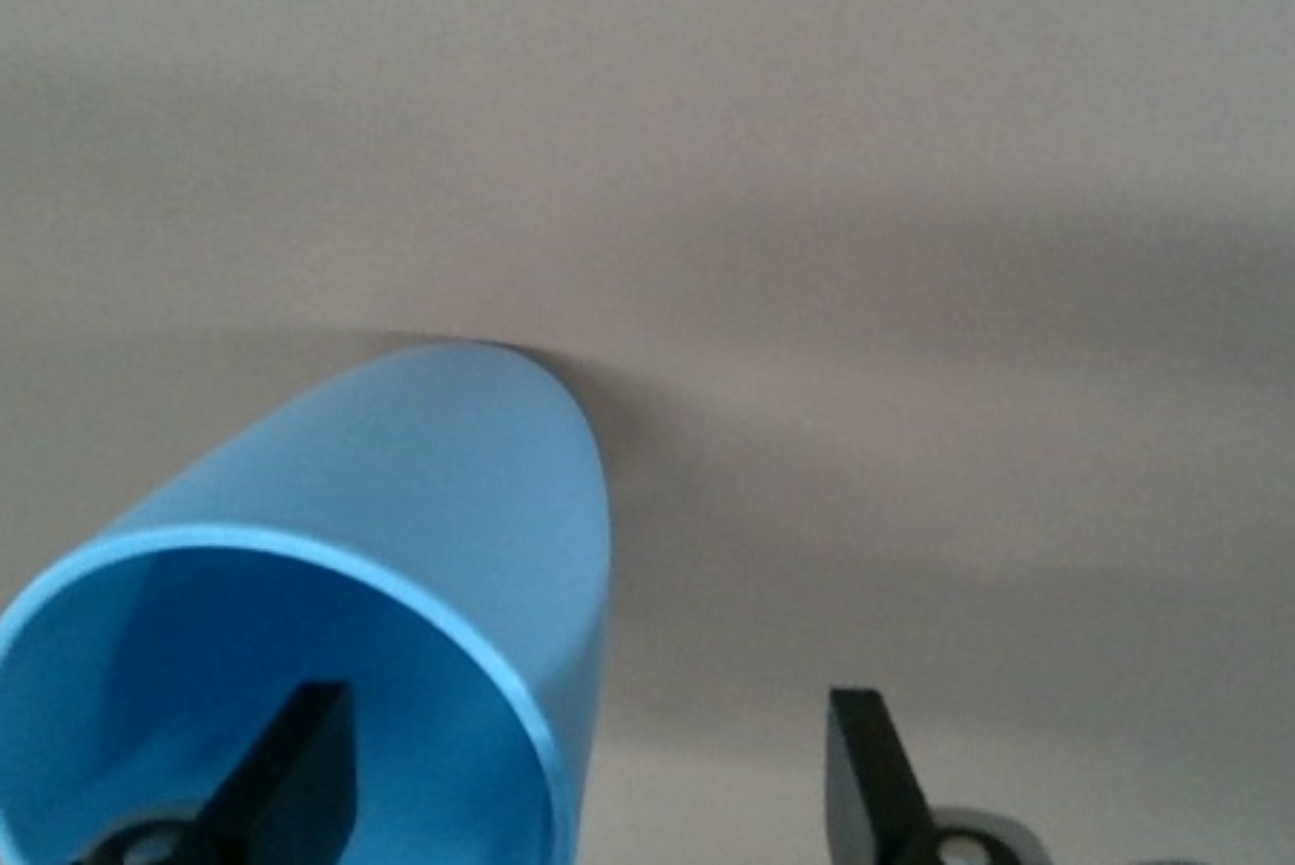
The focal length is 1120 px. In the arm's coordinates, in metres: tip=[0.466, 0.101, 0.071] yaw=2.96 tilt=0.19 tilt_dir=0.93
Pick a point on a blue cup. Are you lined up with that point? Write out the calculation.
Blue cup: at (397, 541)
Going straight down, the gripper lands at: (597, 736)
Offset right in the image: about -0.020 m
Offset up in the image: about 0.042 m
Image right, in the arm's axes = (cos(yaw), sin(yaw)) = (cos(2.96), sin(2.96)) = (-0.984, 0.181)
Image up, in the arm's axes = (-sin(yaw), cos(yaw)) = (-0.181, -0.984)
Move = offset right * image right + offset up * image up = -0.020 * (-0.984, 0.181) + 0.042 * (-0.181, -0.984) = (0.012, -0.045) m
Target = tip + move = (0.466, 0.101) + (0.012, -0.045) = (0.478, 0.056) m
Length of the move = sqrt(0.012^2 + (-0.045)^2) = 0.047 m
Lined up (within 0.02 m)? 0.047 >= 0.02, so no
